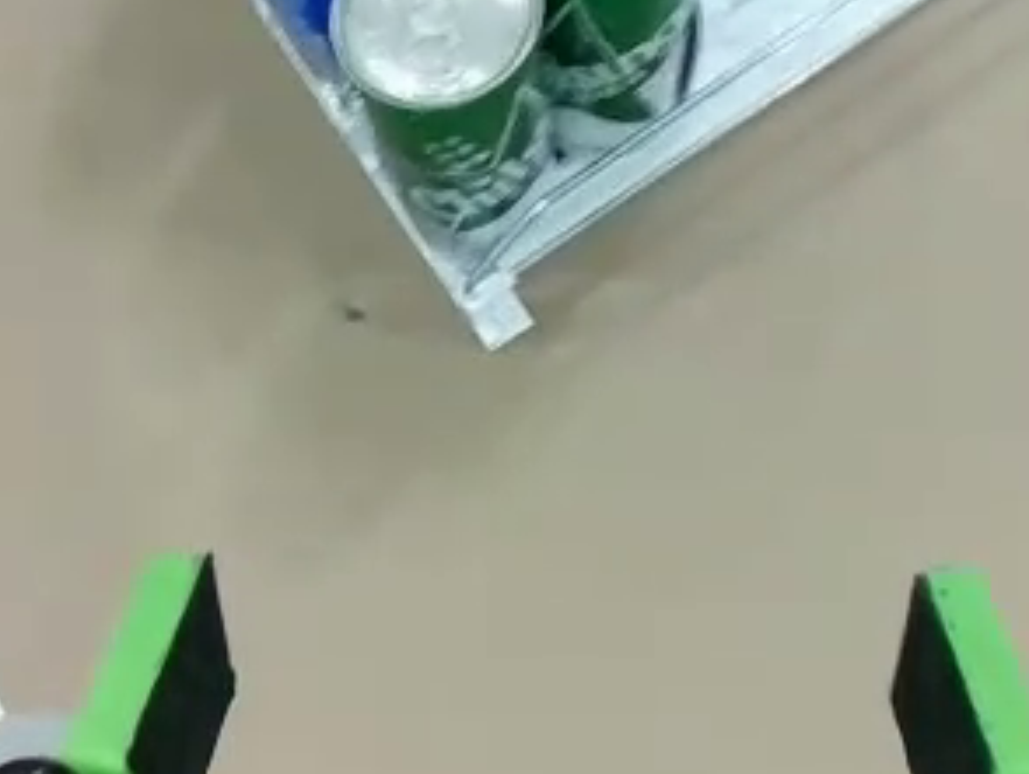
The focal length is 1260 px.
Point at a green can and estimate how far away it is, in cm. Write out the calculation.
Location: (439, 8)
Opposite edges: (350, 78), (532, 69)
Span in pixels = sqrt((532 - 350)**2 + (78 - 69)**2) = 182 px
Physical span ~ 4.5 cm
Depth = focal length * physical span / span in pixels = 1260 * 4.5 / 182 = 31.2 cm
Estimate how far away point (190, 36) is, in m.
0.465
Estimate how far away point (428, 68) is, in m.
0.303
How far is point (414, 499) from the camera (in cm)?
41.6
